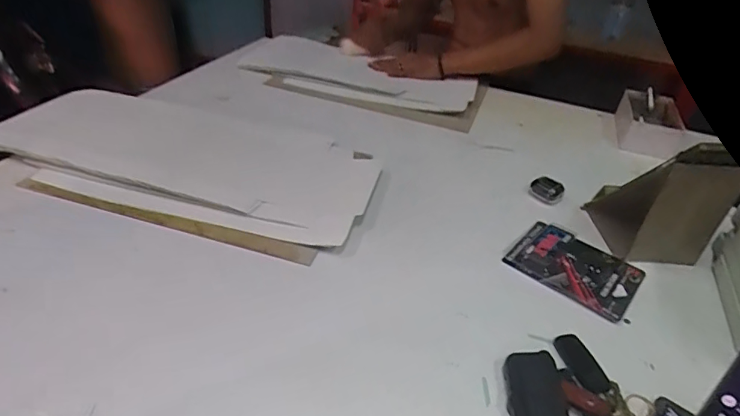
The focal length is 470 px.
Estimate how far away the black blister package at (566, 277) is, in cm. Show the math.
Endpoints: (520, 237), (633, 298)
True span ≈ 16.5 cm
Span in the image = √((633 − 520)² + (298 − 237)²) = 128 px
Depth = focal length × true span ÷ span in the image = 470 × 16.5 ÷ 128 = 60.6 cm
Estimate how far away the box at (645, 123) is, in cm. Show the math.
Endpoints: (615, 127), (685, 127)
True span ≈ 13.3 cm
Span in the image = 685 − 615 = 70 px
Depth = focal length × true span ÷ span in the image = 470 × 13.3 ÷ 70 = 89.3 cm
